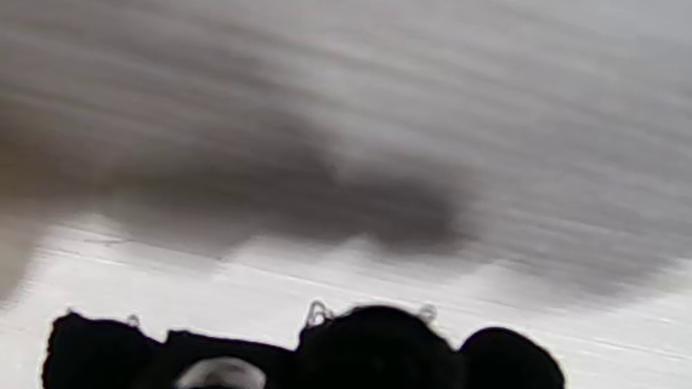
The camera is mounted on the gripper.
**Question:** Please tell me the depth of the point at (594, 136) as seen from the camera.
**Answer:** roughly 7.6 centimeters

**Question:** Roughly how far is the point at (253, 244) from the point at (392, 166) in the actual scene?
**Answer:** roughly 3.7 centimeters

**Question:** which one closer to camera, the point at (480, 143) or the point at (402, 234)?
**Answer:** the point at (480, 143)

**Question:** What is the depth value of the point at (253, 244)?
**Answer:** roughly 11.3 centimeters

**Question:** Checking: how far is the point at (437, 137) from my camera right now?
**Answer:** roughly 7.8 centimeters

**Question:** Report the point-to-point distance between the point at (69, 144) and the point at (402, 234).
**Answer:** roughly 5.0 centimeters

